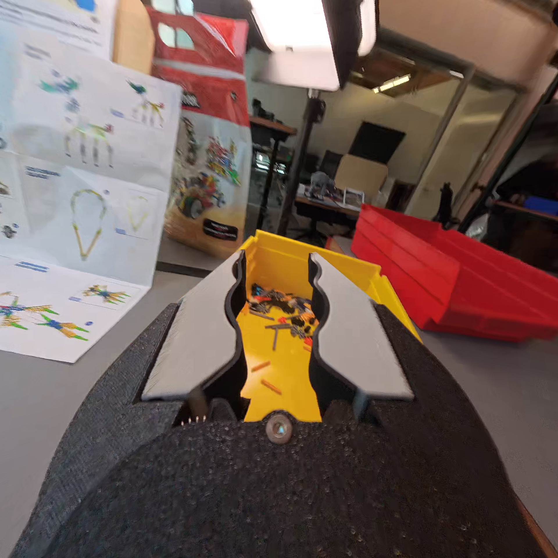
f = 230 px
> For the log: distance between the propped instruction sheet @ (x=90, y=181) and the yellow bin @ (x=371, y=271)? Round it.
44 centimeters.
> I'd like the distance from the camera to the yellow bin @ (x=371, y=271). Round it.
38 centimeters.
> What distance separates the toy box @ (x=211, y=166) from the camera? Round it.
41 centimeters.
